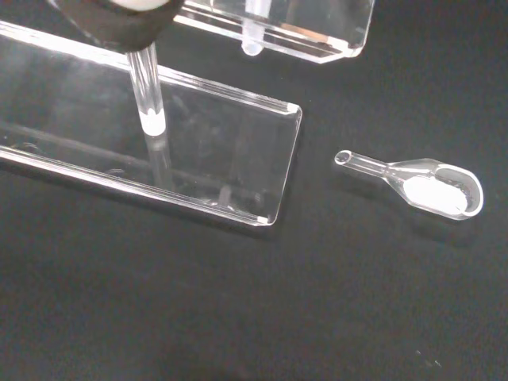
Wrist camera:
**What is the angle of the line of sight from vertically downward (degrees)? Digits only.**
21

